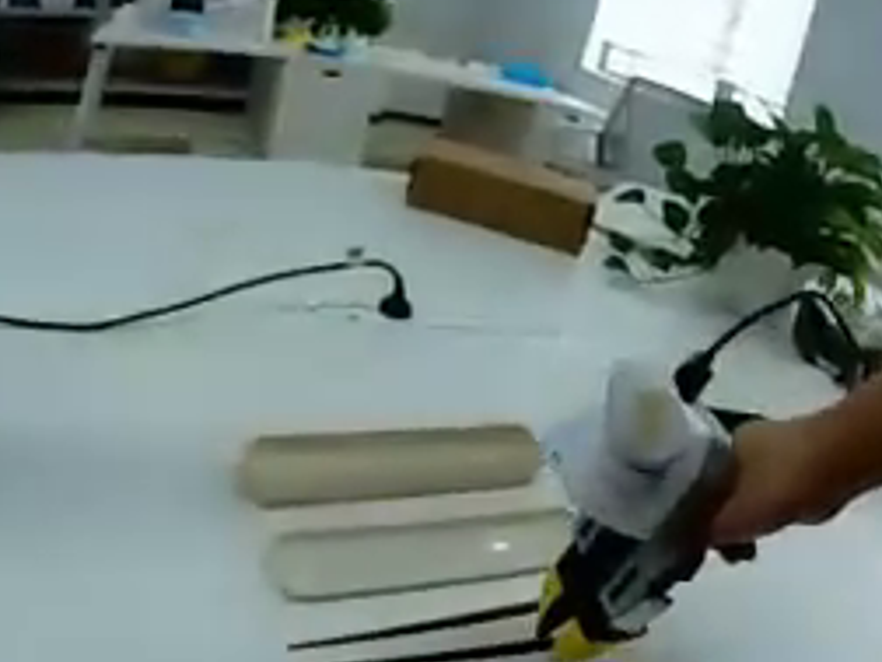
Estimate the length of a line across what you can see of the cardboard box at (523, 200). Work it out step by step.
True span ≈ 29.2 cm
Edges: (415, 167), (589, 220)
Apparent span = √((589 − 415)² + (220 − 167)²) = 182 px
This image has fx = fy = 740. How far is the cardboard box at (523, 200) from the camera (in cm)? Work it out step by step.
Distance = focal length × true span / apparent span = 740 × 29.2 / 182 = 118.7 cm
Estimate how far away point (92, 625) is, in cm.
38.8
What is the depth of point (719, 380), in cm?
85.8
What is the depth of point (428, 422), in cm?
63.9
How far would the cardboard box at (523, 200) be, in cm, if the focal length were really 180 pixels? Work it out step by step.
Distance = focal length × true span / apparent span = 180 × 29.2 / 182 = 28.9 cm
